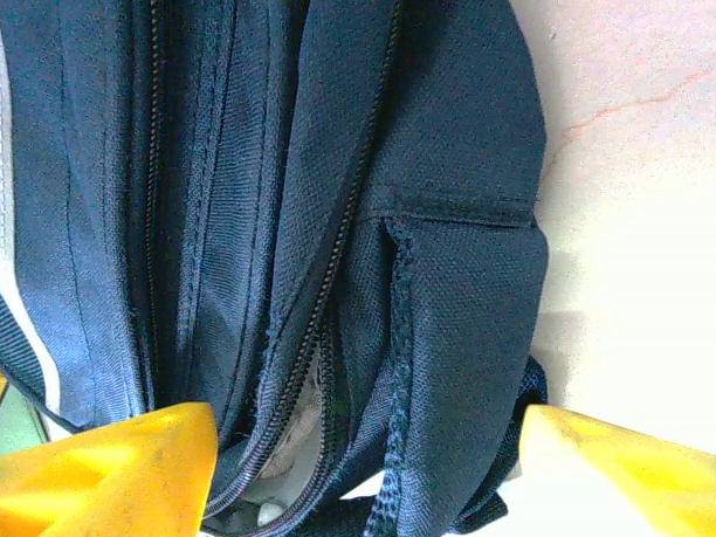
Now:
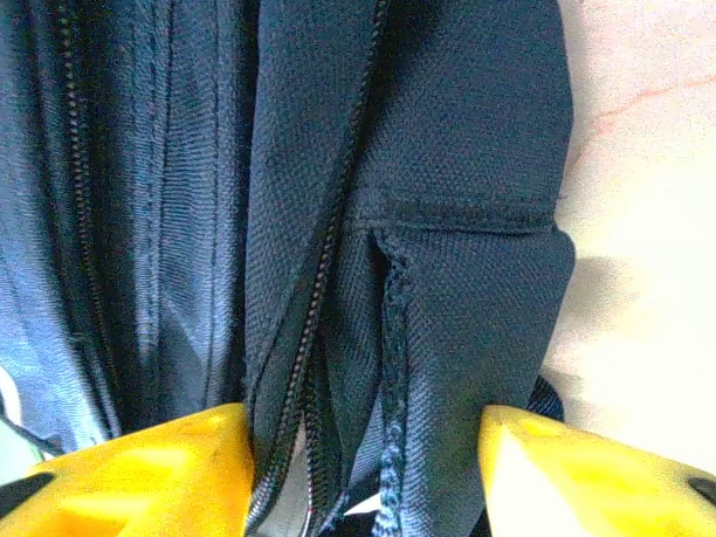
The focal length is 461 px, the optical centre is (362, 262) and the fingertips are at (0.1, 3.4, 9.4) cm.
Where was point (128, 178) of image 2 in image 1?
[184, 179]
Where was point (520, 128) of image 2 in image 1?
[502, 135]
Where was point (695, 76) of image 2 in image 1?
[644, 97]
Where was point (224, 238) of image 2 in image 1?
[263, 224]
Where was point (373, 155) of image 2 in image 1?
[384, 158]
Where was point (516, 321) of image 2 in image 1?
[506, 302]
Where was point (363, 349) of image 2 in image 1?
[372, 319]
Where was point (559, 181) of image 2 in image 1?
[536, 185]
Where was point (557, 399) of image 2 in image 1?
[541, 370]
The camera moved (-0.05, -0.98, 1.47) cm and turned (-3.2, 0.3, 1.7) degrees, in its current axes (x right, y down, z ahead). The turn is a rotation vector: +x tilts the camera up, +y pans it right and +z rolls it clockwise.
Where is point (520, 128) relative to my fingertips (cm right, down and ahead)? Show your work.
Same point in image 1: (502, 135)
Lens distortion: small
Corrected for the turn = (502, 135) rotated by (3.2, -0.3, -1.7) degrees = (498, 103)
Shift in y = 103 - 128 = -25 px
Pixels from centre = 103 - 262 = -159 px
Depth = (focal length * move down - pixels from centre * move ahead) / shift = (461 * (-0.98) - (-159) * 1.47) / (-25) = (-451.78 - (-233.73)) / (-25) = -218.05 / (-25) = 8.7 cm
Right of the camera = (x - centre x) * depth / focal length = (520 - 362) * 8.7 / 461 = 3.0 cm
Down from the camera = (y - centre y) * depth / focal length = (128 - 262) * 8.7 / 461 = -2.5 cm
From the fingertips = (right, down, depth) - fingertips = (3.0, -2.5, 8.7) - (0.1, 3.4, 9.4) = (2.9, -5.9, -0.7) cm
Between the fingers? no
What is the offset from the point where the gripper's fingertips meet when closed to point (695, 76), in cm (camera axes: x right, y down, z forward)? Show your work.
Same point in image 1: (644, 97)
Lens distortion: small
Corrected for the turn = (644, 97) rotated by (3.2, -0.3, -1.7) degrees = (641, 59)
Shift in x = 641 - 695 = -54 px
Pixels from centre = 641 - 362 = 279 px
Depth = (focal length * move right - pixels from centre * move ahead) / shift = (461 * (-0.05) - 279 * 1.47) / (-54) = (-23.05 - 410.13) / (-54) = -433.18 / (-54) = 8.0 cm
Right of the camera = (x - centre x) * depth / focal length = (695 - 362) * 8.0 / 461 = 5.8 cm
Down from the camera = (y - centre y) * depth / focal length = (76 - 262) * 8.0 / 461 = -3.2 cm
From the fingertips = (right, down, depth) - fingertips = (5.8, -3.2, 8.0) - (0.1, 3.4, 9.4) = (5.7, -6.6, -1.4) cm
Between the fingers? no
